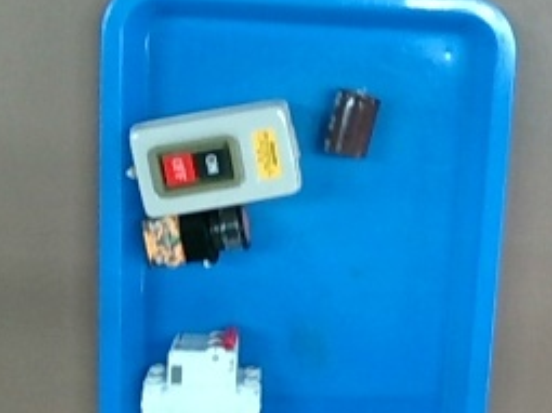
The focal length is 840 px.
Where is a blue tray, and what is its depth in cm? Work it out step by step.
Position in the image: (360, 297)
Opposite edges: (101, 223), (501, 236)
Span in the image = sqrt((501 - 101)**2 + (236 - 223)**2) = 400 px
True span ~ 26.3 cm
Depth = focal length * true span / span in the image = 840 * 26.3 / 400 = 55.2 cm
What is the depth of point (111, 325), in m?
0.550
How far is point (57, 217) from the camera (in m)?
0.565
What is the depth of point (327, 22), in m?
0.552
